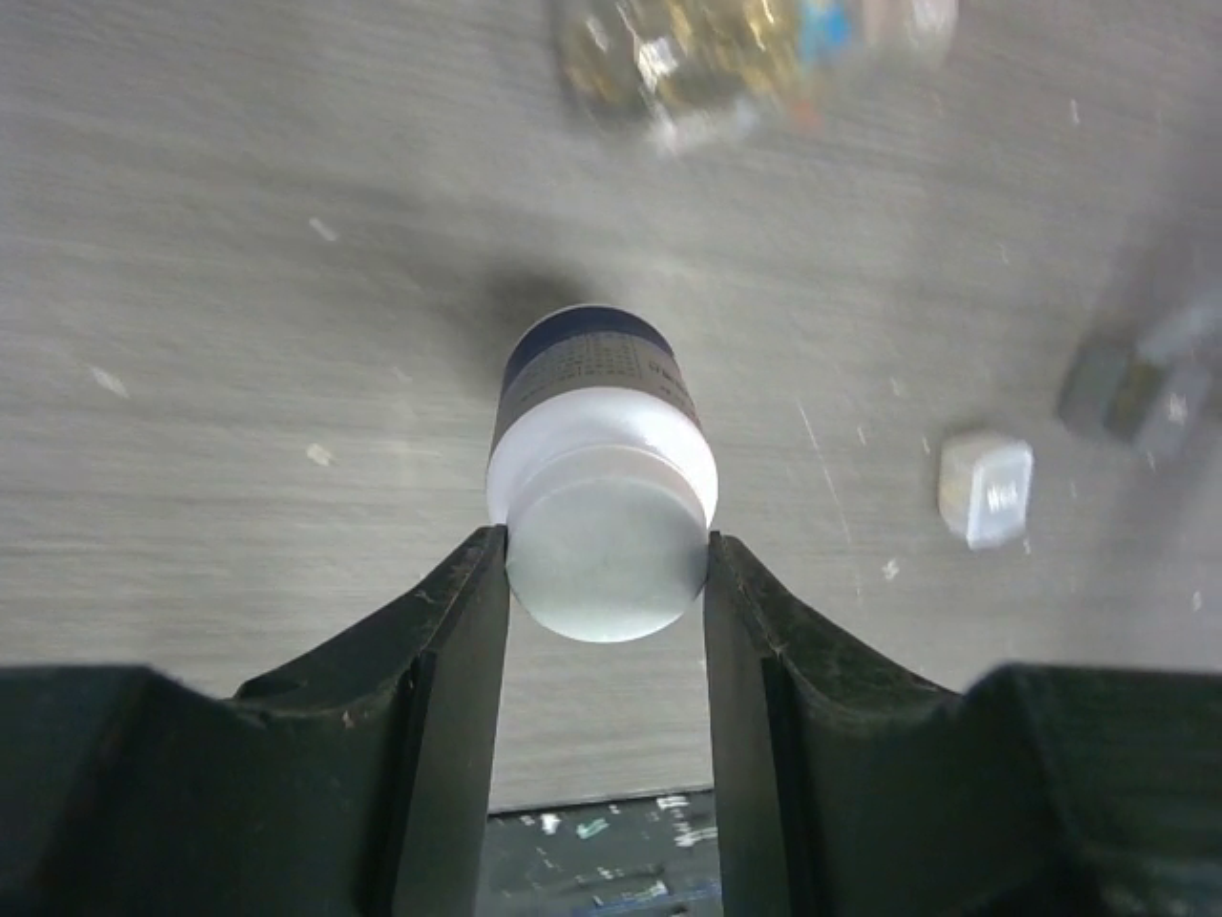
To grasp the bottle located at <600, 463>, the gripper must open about 4.7 cm.
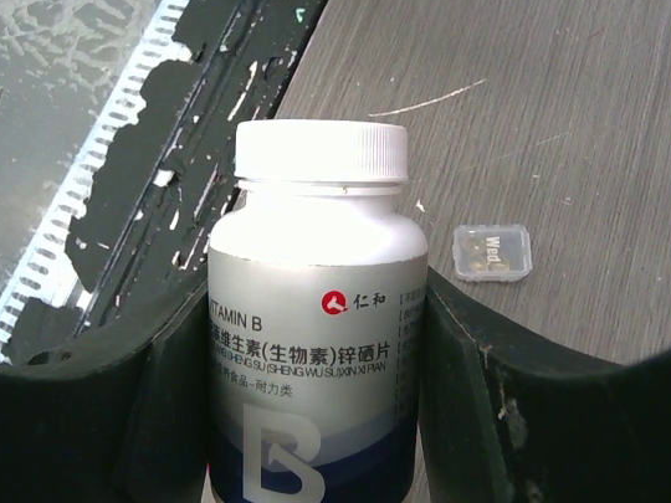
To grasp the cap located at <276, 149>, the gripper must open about 1.2 cm.
